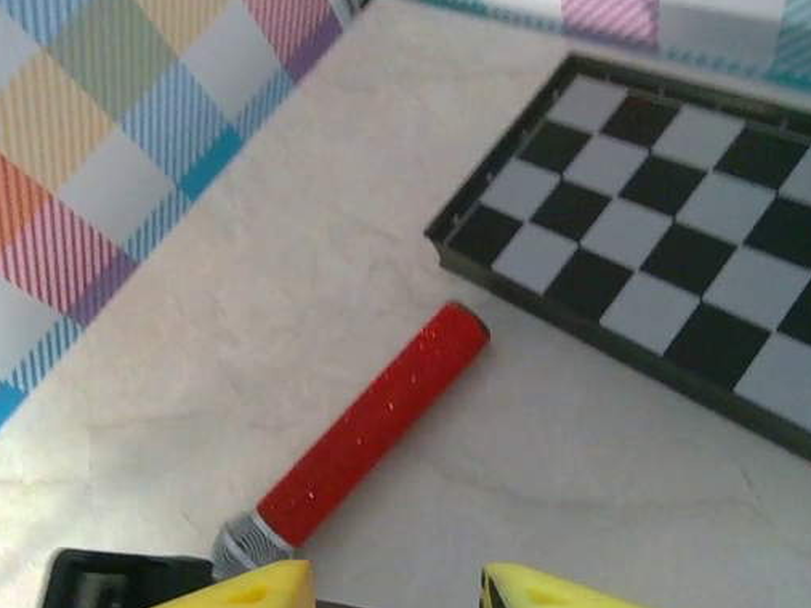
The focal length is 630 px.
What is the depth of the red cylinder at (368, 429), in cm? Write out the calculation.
Physical size ≈ 18.2 cm
Endpoints: (275, 530), (473, 316)
Size in pixels = √((473 - 275)² + (530 - 316)²) = 292 px
Depth = focal length · physical size / size in pixels = 630 · 18.2 / 292 = 39.3 cm
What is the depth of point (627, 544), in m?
0.347
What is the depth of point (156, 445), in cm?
49.9
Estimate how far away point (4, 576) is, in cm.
49.8
